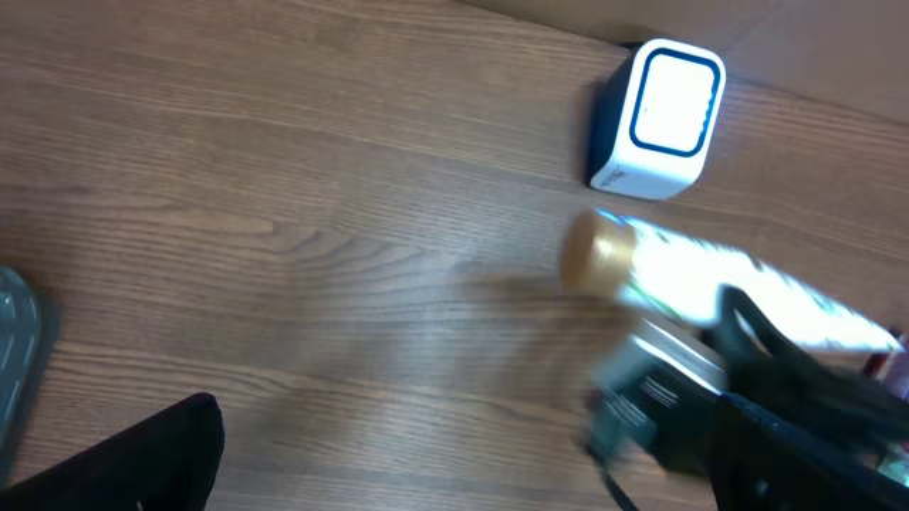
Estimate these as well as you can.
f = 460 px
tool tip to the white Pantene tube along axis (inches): 6.5
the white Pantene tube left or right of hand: right
